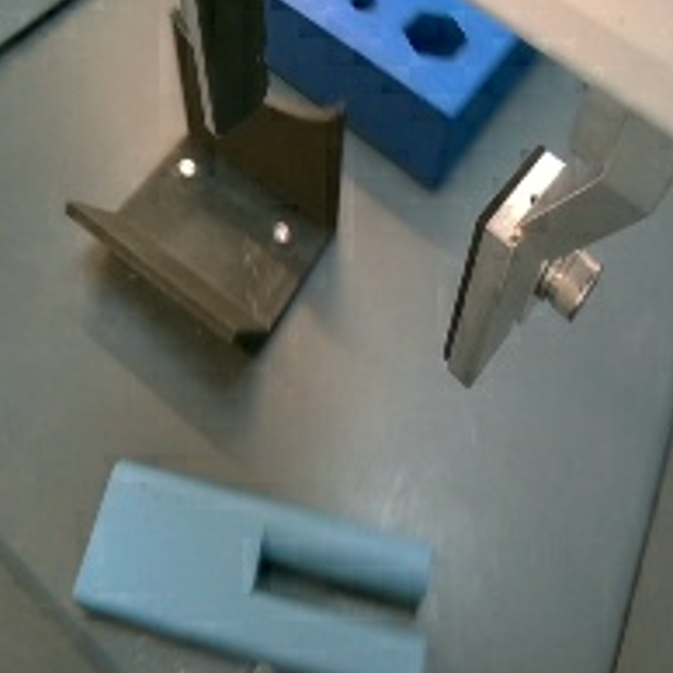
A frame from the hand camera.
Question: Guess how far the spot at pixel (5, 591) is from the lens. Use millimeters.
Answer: Around 230 millimeters.

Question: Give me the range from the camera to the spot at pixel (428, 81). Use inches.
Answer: Looks like 13.3 inches.

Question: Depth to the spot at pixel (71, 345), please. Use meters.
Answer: It's about 0.301 meters away.

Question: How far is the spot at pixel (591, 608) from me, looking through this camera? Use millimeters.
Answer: Somewhere near 259 millimeters.

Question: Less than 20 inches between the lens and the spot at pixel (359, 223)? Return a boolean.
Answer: true

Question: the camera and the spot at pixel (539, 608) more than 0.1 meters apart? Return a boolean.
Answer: true

